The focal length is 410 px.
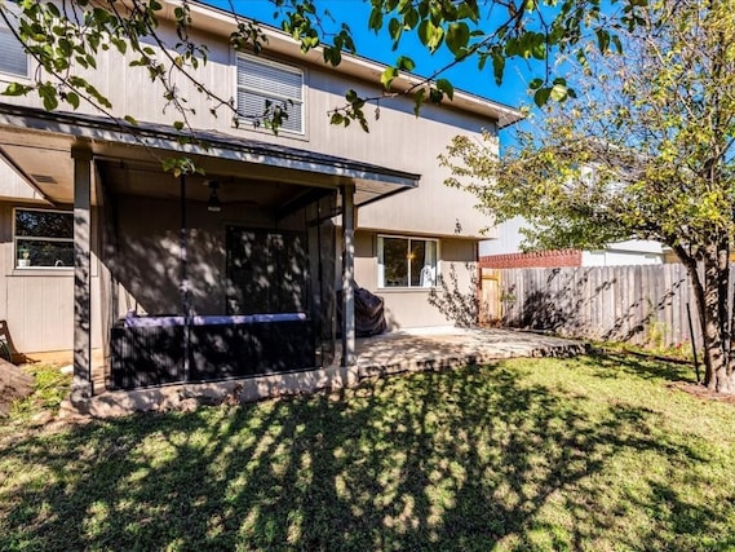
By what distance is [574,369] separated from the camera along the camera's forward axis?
22.0ft

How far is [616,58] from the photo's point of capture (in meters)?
5.21

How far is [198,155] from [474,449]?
4.17 m

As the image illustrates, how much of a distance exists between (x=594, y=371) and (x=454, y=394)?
2.82 meters

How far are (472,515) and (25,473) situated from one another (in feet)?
11.1

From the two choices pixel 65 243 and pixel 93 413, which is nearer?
pixel 93 413

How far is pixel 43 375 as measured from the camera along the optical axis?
5.89 m

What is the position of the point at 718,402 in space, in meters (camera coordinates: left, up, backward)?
(-4.21, -1.52, -4.91)

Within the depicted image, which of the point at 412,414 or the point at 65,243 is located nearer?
the point at 412,414

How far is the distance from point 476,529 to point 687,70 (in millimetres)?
5251

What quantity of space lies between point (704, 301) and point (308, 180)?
5408mm

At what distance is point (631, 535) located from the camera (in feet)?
8.21

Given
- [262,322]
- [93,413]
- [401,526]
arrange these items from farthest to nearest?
[262,322] > [93,413] > [401,526]

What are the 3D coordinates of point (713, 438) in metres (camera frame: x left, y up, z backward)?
(-3.28, -1.54, -3.89)

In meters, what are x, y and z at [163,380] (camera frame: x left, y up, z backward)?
(2.36, -1.21, -4.82)

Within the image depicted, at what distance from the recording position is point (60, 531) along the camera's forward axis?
2542 mm

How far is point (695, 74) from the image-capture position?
4530 mm

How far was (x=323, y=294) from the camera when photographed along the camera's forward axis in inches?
317

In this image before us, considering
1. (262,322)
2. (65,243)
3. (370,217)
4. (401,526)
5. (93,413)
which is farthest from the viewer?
(370,217)

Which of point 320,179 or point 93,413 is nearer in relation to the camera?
point 93,413

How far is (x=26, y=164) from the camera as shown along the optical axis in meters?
5.03

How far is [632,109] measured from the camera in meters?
5.21

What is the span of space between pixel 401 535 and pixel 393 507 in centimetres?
29
